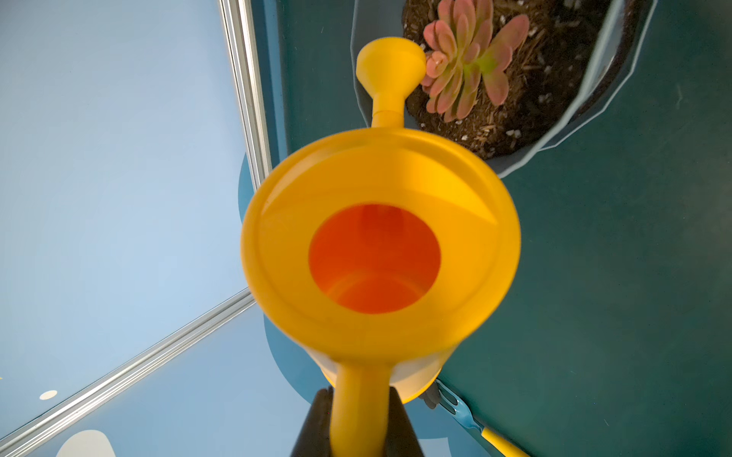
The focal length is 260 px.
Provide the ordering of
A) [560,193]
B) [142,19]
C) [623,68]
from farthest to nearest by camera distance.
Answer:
[142,19] > [560,193] > [623,68]

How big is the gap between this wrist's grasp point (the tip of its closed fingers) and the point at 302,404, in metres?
0.568

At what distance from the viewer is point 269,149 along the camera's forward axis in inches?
18.28

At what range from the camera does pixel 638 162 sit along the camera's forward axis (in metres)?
0.192

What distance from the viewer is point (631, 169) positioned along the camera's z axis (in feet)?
0.645

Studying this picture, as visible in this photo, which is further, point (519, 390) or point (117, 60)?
point (519, 390)

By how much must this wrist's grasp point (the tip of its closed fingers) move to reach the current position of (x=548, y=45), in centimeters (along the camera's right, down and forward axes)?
(9.5, -14.7, 3.5)

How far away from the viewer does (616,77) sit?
0.178 meters

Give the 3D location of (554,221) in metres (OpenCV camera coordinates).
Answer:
(0.188, -0.023, 0.249)

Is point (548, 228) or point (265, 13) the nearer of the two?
point (548, 228)

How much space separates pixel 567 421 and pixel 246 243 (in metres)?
0.473

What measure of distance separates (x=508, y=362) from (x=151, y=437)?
27.07 inches

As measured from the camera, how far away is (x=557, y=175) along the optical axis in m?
0.231

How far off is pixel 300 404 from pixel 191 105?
0.570 meters

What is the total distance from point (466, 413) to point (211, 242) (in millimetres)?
617

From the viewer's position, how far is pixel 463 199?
8.1 centimetres

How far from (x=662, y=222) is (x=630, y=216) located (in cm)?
1.9

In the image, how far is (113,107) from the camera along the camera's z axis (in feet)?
1.037

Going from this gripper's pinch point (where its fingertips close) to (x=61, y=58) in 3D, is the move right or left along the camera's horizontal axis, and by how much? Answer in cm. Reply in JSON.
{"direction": "left", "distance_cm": 31.1}

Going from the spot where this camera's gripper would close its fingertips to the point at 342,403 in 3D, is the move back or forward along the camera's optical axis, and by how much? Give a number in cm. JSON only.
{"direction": "back", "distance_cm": 3.4}

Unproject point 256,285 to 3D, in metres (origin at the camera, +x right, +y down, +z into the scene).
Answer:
(-0.029, 0.010, 0.072)

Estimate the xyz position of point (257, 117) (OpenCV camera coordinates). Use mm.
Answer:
(-167, -195, 413)

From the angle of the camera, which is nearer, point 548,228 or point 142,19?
point 548,228

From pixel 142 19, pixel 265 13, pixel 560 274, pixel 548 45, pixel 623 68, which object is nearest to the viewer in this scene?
pixel 548 45

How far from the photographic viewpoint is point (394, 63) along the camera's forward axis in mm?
124

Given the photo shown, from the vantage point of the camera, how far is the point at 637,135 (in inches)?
7.35

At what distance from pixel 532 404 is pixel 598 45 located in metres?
0.432
